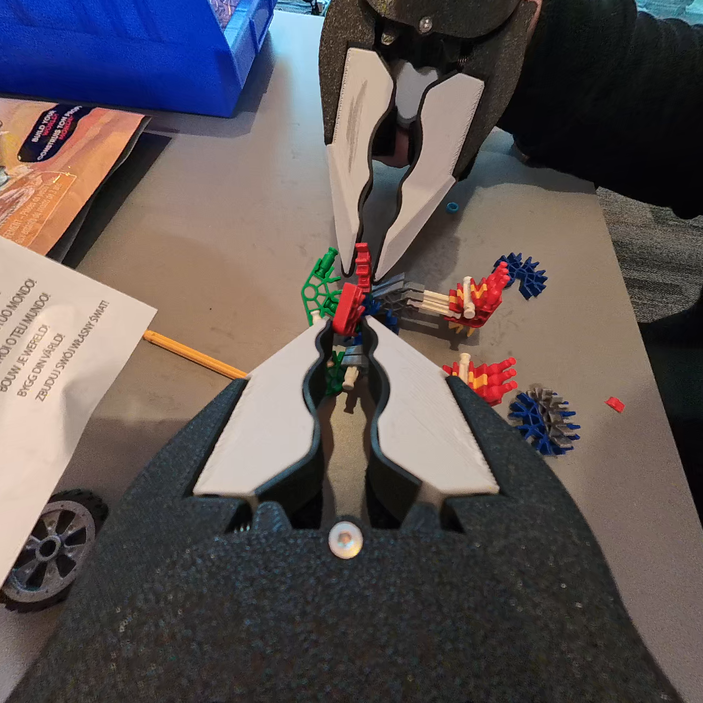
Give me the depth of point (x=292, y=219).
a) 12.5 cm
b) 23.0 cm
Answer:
b
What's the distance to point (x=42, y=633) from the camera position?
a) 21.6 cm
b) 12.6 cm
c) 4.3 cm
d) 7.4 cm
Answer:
b
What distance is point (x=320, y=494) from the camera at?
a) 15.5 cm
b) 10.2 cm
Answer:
a
